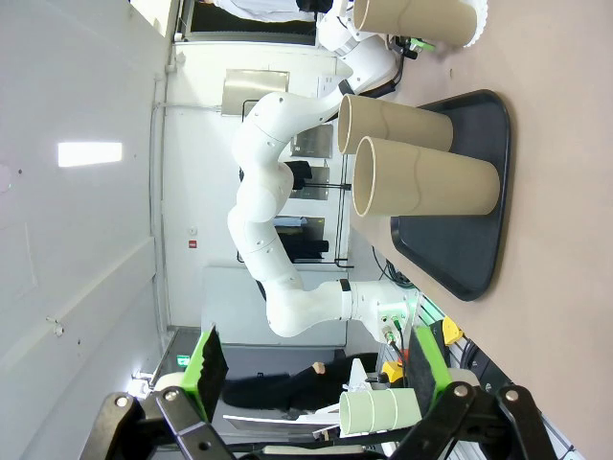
Distance of the surface at 48,93 relative to the surface at 396,379? Round it.
=> Around 8ft, point to point.
Does the gap between the lens and the surface at 48,93 exceed 4ft? Write 1 for yes and 0 for no.
=> 1
How far off is the surface at 353,329 from whoever took this picture? Round it.
=> Its depth is about 15ft.
Under 5ft from the camera, the surface at 86,243? Write 1 for yes and 0 for no.
=> 0
